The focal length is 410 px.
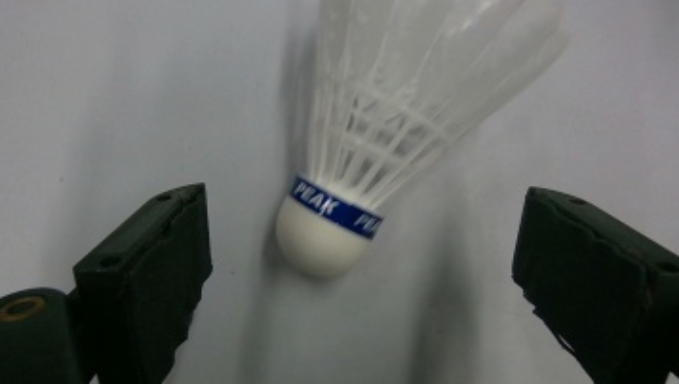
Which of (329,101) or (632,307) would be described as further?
(329,101)

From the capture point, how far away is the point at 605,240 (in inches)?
2.77

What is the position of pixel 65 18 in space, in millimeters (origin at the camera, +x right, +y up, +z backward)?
(-95, 60, -139)

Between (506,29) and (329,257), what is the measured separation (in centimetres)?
6.3

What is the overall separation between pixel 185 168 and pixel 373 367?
0.081m

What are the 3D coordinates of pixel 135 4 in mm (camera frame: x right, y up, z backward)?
(-71, 65, -141)

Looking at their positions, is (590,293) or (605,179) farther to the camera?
(605,179)

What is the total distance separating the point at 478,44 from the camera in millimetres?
87

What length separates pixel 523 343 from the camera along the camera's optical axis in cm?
11.6

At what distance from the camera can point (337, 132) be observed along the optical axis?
0.096 m

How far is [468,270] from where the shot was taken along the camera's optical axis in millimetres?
120

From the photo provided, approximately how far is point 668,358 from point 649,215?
75mm

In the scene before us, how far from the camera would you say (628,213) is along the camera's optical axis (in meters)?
0.125

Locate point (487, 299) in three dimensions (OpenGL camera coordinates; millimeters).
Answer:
(42, -31, -119)

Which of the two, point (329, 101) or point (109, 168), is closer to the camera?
point (329, 101)

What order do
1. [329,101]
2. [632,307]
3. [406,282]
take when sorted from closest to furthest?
[632,307] < [329,101] < [406,282]

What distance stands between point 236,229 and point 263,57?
58 mm

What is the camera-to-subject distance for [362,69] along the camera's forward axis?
9.1cm

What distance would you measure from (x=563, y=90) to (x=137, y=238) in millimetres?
132

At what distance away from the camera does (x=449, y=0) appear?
8.4 cm

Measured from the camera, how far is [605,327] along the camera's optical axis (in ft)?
0.228

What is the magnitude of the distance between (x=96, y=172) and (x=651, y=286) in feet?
0.456

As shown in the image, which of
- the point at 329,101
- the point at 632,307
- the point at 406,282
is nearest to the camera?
the point at 632,307
